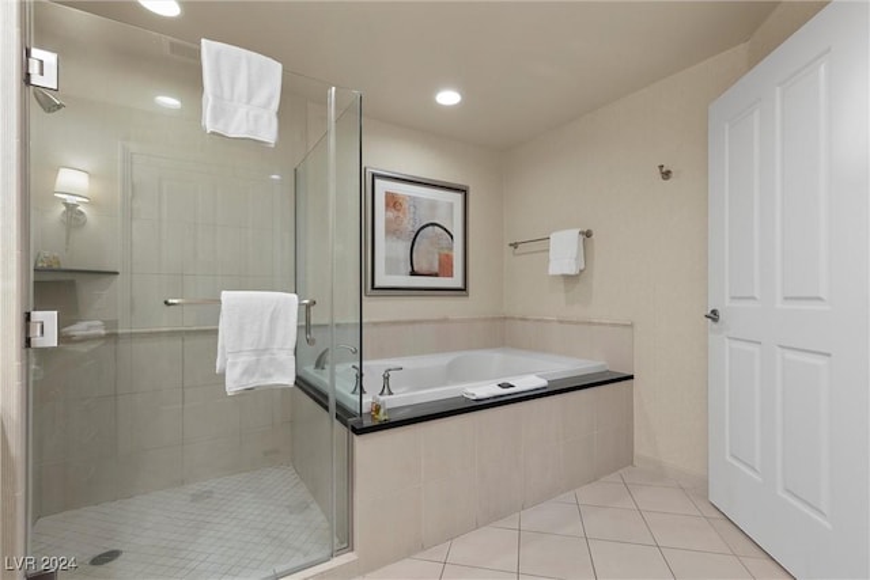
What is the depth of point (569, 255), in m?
2.74
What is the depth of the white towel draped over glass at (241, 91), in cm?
138.2
